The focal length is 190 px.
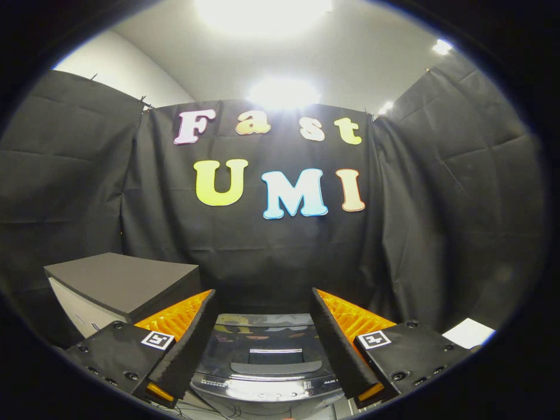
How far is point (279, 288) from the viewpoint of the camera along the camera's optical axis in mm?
978

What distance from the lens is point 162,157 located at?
39.96 inches

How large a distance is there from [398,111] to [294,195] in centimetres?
102.6

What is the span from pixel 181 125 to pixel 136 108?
481 millimetres

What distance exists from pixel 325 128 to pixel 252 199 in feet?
2.549

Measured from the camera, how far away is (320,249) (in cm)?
102.6

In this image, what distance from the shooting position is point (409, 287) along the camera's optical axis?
2.439 feet

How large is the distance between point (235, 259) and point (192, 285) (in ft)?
1.917

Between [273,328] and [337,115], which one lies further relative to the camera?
[337,115]

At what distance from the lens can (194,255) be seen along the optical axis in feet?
3.223

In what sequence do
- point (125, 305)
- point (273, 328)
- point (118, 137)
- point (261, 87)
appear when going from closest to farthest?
1. point (125, 305)
2. point (273, 328)
3. point (118, 137)
4. point (261, 87)

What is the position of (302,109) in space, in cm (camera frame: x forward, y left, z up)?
(121.5, -17.6, 84.9)

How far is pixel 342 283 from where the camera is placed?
3.366 ft

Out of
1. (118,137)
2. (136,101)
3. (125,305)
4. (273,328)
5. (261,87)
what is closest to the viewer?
(125,305)

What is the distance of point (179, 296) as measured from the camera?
33.1cm

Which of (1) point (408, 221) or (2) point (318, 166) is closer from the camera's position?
(1) point (408, 221)

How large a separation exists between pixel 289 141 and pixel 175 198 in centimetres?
80.0

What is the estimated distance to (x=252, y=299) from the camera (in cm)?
95.9

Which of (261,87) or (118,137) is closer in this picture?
(118,137)

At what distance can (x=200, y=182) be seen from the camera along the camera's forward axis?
1.065 meters

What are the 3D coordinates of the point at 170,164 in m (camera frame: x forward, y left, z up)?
(1.026, 0.683, 0.340)

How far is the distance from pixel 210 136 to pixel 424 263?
153.6 centimetres

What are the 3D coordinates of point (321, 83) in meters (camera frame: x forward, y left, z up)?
(1.974, -0.586, 1.965)
